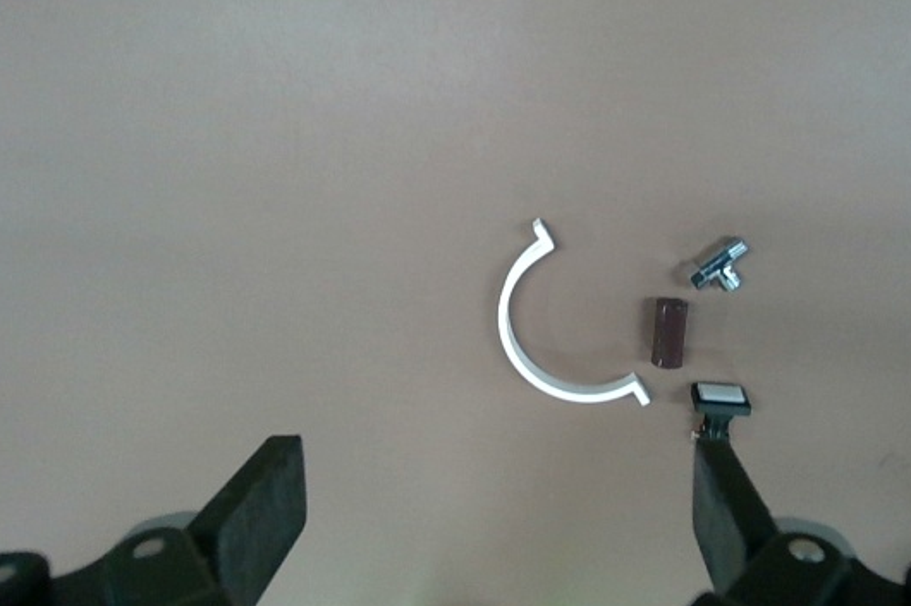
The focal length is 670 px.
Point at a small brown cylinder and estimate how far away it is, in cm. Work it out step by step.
Location: (669, 321)
Opposite edges: (667, 368), (672, 300)
Size in the image = sqrt((672 - 667)**2 + (368 - 300)**2) = 68 px
Actual size ~ 6.3 cm
Distance = focal length * actual size / size in the image = 670 * 6.3 / 68 = 62.1 cm
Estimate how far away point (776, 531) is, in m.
0.116
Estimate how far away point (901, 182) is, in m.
0.598
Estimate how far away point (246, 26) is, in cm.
59.9
